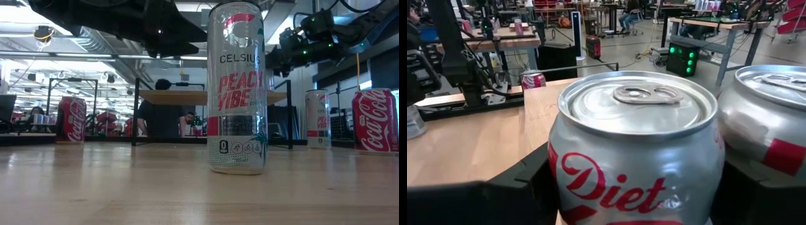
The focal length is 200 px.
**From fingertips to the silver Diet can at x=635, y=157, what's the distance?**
54 millimeters

